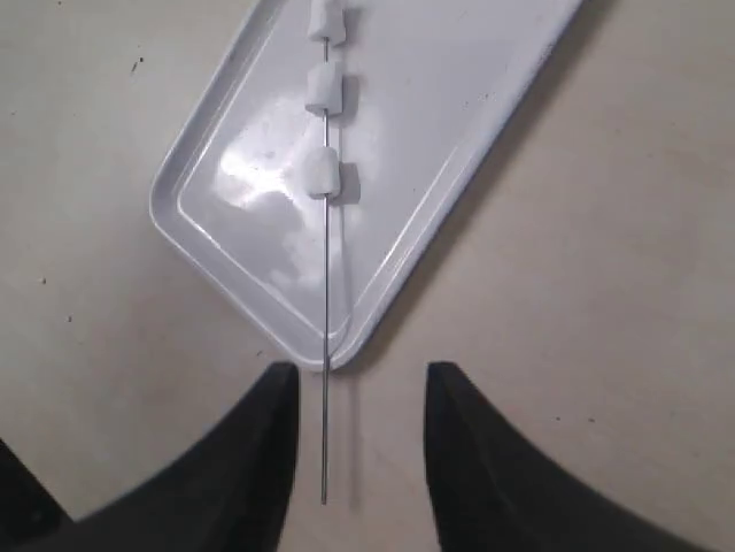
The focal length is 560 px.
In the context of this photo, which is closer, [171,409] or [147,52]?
[171,409]

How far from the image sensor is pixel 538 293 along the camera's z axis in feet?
0.84

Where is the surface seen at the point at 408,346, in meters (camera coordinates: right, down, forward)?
(0.021, 0.047, 0.282)

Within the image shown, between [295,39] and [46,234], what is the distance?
0.862 ft

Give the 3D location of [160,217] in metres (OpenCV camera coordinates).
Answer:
(-0.139, -0.023, 0.385)

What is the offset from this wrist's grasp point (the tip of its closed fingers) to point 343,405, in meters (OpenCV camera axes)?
(-0.011, 0.048, 0.175)

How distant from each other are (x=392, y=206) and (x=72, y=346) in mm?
272

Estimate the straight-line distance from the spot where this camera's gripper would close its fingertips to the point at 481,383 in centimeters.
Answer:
15.3

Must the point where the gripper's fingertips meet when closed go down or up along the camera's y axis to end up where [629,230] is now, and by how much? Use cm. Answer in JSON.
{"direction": "up", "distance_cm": 4.1}

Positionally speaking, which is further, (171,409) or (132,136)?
(132,136)

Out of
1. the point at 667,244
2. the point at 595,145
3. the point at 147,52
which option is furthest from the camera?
the point at 147,52

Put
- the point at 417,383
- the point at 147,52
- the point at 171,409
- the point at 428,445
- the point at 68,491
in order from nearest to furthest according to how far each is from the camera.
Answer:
the point at 428,445 < the point at 417,383 < the point at 171,409 < the point at 68,491 < the point at 147,52

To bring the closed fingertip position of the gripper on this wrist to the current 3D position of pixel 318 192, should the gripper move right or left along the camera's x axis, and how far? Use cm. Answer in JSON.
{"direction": "left", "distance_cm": 2.6}

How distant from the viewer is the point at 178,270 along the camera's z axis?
0.37m

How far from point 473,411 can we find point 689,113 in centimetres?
20.2

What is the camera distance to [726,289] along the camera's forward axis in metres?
0.22

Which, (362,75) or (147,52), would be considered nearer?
(362,75)

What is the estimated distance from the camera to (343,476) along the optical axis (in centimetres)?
28.8

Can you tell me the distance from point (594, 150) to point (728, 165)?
0.05m

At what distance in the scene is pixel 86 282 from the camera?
42.1 centimetres

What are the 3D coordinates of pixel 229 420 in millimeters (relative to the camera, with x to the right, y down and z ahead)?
(-22, 27, 90)

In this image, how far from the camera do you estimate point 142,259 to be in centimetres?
39.4

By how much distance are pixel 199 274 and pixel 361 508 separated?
175mm

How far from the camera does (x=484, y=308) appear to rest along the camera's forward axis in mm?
266

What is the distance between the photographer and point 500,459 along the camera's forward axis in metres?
0.08

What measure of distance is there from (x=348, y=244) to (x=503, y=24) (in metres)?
0.14

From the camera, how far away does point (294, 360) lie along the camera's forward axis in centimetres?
31.0
